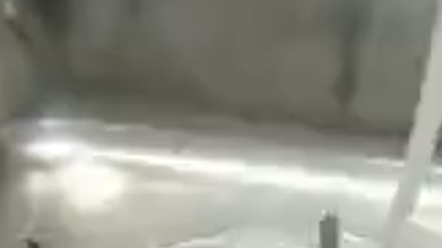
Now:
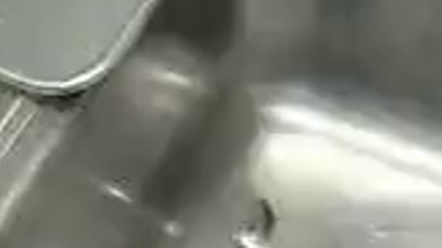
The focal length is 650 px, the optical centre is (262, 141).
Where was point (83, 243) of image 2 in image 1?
out of view
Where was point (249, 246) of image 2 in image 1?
out of view
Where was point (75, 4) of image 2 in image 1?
out of view
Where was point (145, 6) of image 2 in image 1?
out of view
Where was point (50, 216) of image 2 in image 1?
out of view
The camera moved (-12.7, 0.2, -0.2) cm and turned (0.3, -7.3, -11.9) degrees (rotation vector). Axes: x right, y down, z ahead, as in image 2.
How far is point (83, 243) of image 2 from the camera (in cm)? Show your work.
Match in image 1: out of view, so can't triangulate
Depth ~ 38.2 cm
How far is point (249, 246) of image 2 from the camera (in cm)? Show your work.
Match in image 1: out of view, so can't triangulate
Depth ~ 51.2 cm
